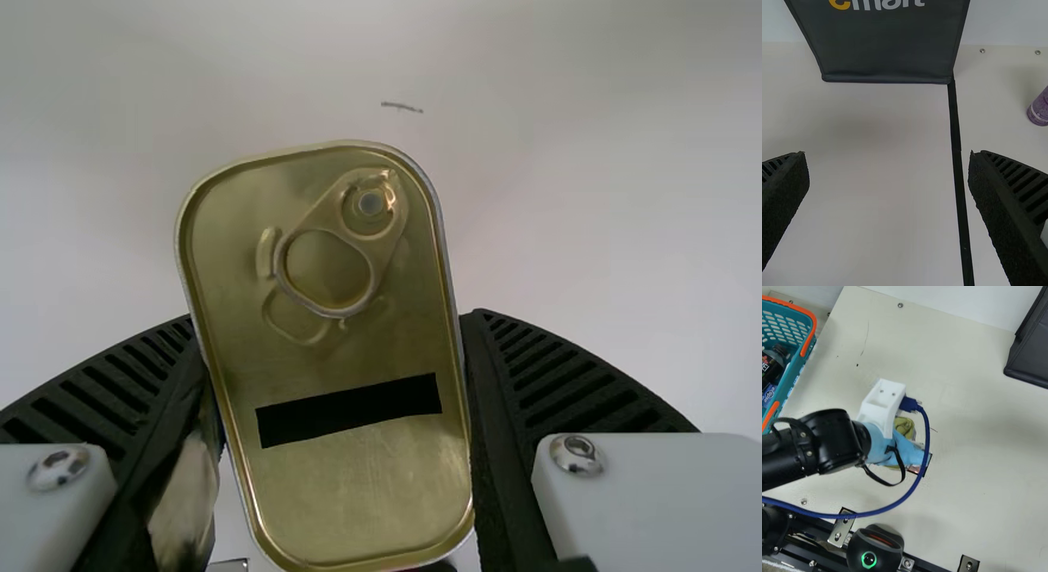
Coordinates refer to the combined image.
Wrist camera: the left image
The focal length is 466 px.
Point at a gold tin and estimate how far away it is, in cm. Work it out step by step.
Location: (333, 370)
Opposite edges: (213, 386), (459, 337)
Apparent size = √((459 − 213)² + (386 − 337)²) = 251 px
Real size ≈ 5.5 cm
Depth = focal length × real size / apparent size = 466 × 5.5 / 251 = 10.2 cm
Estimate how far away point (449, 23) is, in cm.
23.7
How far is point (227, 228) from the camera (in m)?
0.097
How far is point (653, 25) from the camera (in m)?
0.256
